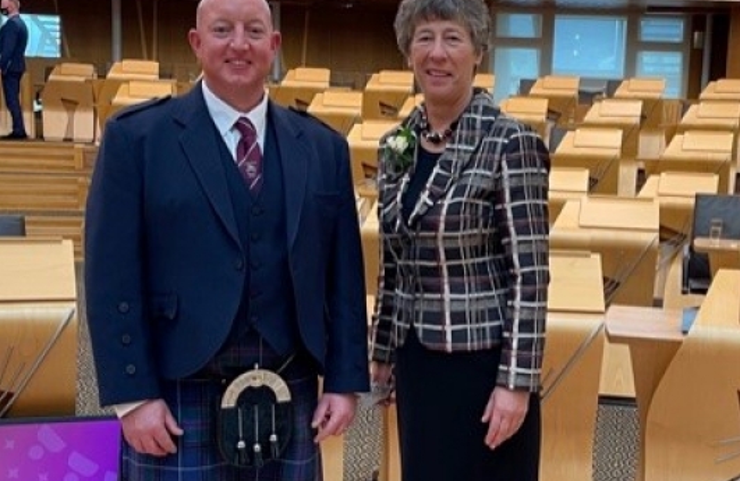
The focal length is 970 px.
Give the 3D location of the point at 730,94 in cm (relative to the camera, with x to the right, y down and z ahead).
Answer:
(362, -146, 981)

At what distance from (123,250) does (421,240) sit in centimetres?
50

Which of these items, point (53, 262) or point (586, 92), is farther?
point (586, 92)

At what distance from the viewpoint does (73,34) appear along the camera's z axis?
13357 millimetres

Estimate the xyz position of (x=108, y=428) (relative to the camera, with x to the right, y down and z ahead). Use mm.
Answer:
(-606, 435, 2223)

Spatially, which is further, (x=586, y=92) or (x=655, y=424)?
(x=586, y=92)

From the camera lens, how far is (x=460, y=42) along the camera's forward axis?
1.61 m

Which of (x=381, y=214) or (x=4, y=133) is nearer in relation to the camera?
(x=381, y=214)

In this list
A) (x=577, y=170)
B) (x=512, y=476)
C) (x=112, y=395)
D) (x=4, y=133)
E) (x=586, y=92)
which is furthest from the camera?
(x=586, y=92)

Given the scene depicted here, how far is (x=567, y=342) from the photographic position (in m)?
2.38

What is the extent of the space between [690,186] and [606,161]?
904 mm

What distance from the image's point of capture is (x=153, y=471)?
153cm

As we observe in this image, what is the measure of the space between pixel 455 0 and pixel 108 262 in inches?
27.4

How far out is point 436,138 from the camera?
167cm

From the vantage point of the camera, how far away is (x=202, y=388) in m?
1.52

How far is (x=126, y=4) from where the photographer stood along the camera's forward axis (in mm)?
13164

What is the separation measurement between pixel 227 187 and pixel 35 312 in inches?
38.0

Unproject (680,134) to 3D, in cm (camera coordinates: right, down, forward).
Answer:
(214, -73, 672)

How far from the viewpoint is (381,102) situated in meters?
8.55

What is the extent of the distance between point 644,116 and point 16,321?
24.2ft

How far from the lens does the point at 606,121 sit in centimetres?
740

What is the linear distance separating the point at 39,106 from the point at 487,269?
926cm

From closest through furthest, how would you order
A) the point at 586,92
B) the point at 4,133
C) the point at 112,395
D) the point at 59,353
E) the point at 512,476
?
the point at 112,395 → the point at 512,476 → the point at 59,353 → the point at 4,133 → the point at 586,92
